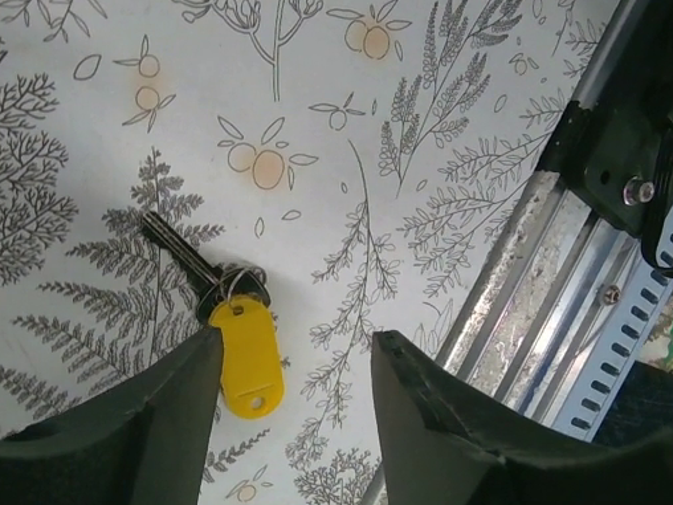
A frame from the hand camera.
camera-to-point <224, 204> distance (inches) = 6.6
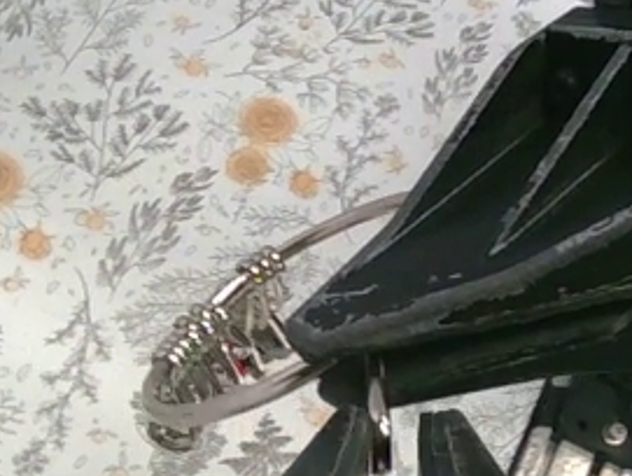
camera-to-point <497, 332> distance (inches) = 5.9
